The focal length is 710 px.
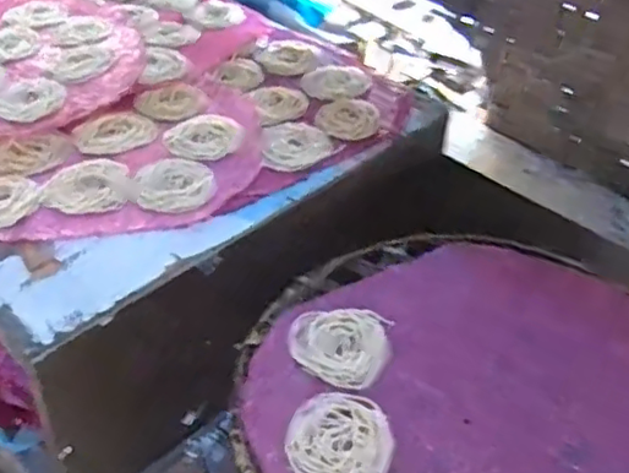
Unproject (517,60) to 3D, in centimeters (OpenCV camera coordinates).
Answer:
(28.3, -24.6, 99.2)

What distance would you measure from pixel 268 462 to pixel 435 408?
136 mm

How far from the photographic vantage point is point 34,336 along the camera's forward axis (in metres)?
0.53

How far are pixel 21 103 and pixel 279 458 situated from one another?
48.2 centimetres

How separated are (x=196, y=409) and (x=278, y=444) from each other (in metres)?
0.25

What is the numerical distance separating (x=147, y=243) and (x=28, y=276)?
0.328ft

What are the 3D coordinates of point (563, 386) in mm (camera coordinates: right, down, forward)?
(200, 120, 583)

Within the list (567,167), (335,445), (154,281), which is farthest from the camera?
(567,167)

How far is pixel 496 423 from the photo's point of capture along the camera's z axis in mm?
552

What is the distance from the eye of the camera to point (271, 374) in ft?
1.82

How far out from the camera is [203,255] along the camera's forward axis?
2.031ft

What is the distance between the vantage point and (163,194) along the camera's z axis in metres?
0.67

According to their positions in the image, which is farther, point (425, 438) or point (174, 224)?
point (174, 224)

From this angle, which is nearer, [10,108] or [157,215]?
[157,215]

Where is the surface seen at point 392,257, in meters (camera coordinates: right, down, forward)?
(0.071, 0.019, 0.659)

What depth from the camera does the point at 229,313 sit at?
29.68 inches

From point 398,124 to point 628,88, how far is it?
0.32m

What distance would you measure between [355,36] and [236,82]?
1.573 feet

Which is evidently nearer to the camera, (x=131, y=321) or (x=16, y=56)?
(x=131, y=321)

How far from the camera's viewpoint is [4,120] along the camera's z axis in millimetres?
731

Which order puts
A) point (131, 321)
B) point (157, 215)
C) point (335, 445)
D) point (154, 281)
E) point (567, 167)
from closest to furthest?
point (335, 445) < point (154, 281) < point (157, 215) < point (131, 321) < point (567, 167)

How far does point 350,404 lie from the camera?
1.770 feet

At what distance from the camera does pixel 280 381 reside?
0.55 metres
